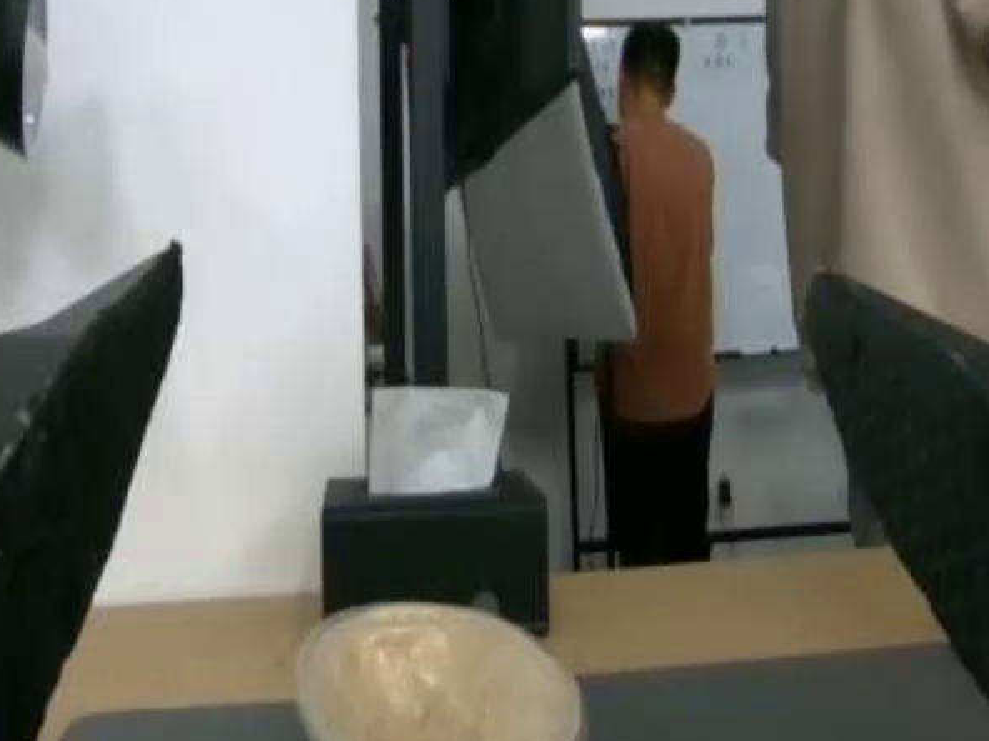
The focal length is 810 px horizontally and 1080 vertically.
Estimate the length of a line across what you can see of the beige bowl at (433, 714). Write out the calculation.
Real span ≈ 14.8 cm
Edge pixels: (300, 713), (582, 716)
Span in pixels = √((582 - 300)² + (716 - 713)²) = 282 px
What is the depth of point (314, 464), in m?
0.87
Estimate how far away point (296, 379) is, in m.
0.87
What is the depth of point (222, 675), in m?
0.67
